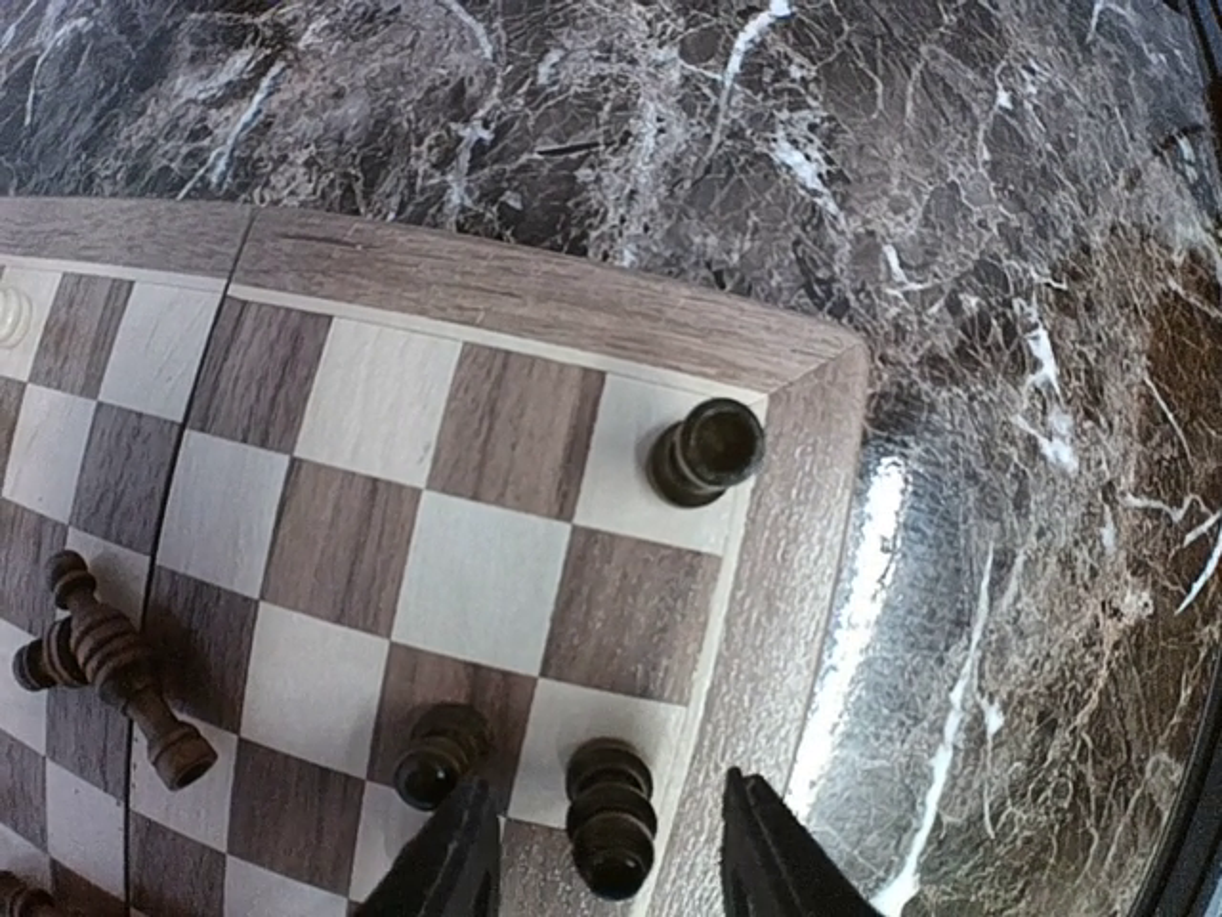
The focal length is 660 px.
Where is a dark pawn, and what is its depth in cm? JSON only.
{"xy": [451, 740], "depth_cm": 10.6}
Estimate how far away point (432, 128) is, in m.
0.164
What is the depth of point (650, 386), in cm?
12.9
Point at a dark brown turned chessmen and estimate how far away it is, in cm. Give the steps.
Position in the image: (711, 449)
Endpoints: (683, 420), (729, 488)
Apparent span = √((729 − 683)² + (488 − 420)²) = 82 px
True span ≈ 1.2 cm
Distance = focal length × true span / apparent span = 660 × 1.2 / 82 = 9.7 cm
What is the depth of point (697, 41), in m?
0.170
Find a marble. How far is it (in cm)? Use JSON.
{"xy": [974, 182], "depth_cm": 16.7}
